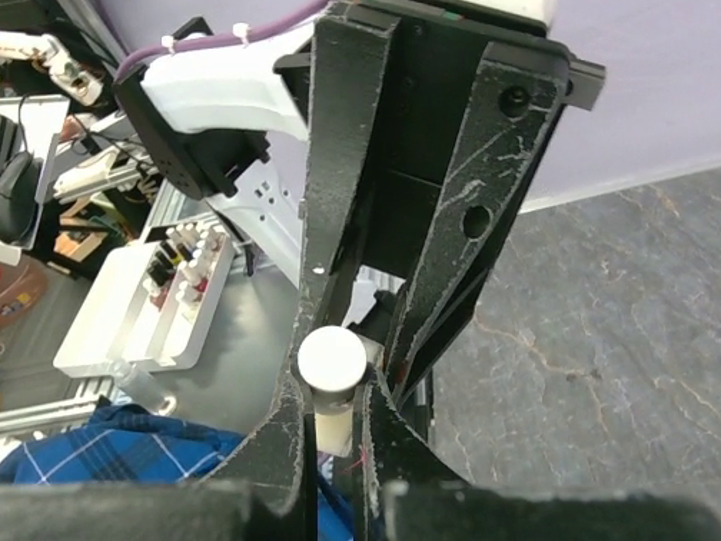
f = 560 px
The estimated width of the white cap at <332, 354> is 16 mm.
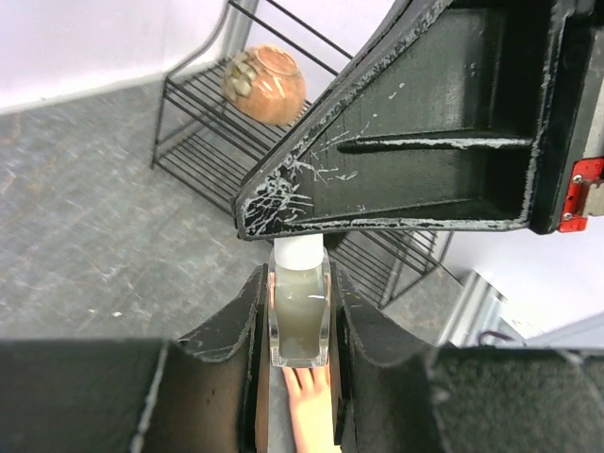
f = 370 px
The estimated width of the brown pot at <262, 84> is 116 mm.
